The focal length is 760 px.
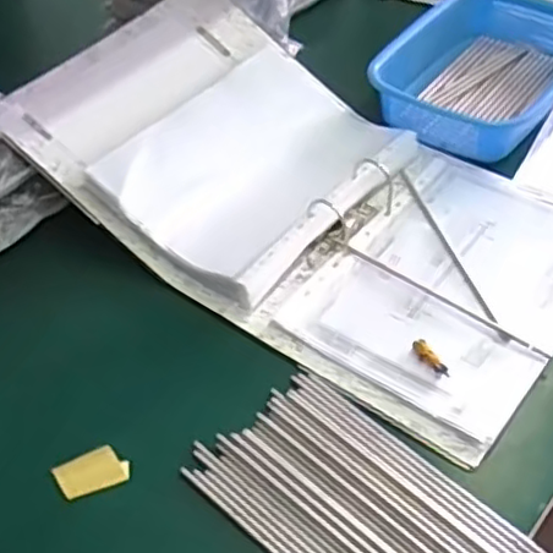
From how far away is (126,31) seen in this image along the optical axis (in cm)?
91.1

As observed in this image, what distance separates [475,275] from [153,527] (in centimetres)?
38.1

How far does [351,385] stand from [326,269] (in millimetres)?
134

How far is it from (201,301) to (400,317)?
19.7 cm

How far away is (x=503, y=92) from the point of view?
936 millimetres

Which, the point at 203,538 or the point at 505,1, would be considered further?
the point at 505,1

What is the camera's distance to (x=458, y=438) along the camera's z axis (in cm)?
63.3

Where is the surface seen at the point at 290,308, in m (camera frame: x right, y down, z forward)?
(0.014, 0.031, 0.736)

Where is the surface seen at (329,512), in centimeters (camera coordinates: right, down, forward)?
(4.2, 18.6, 59.9)

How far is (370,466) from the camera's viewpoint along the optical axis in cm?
61.9

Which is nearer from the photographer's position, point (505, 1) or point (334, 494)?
point (334, 494)

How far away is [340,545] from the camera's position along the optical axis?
581mm

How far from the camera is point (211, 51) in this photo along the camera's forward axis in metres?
0.911

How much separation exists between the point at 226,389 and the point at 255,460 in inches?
3.49

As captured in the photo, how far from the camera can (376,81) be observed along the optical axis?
34.61 inches

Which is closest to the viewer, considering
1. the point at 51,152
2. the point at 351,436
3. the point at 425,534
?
the point at 425,534

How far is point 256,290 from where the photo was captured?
2.400ft

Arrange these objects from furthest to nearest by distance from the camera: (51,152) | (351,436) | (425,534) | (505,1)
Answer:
(505,1) > (51,152) > (351,436) > (425,534)

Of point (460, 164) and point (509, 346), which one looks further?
point (460, 164)

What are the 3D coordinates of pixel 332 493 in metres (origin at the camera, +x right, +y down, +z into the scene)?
(0.045, 0.175, 0.609)

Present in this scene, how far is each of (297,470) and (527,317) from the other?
26.2 centimetres

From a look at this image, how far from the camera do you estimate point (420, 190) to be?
0.825m

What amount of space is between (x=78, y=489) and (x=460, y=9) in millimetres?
727
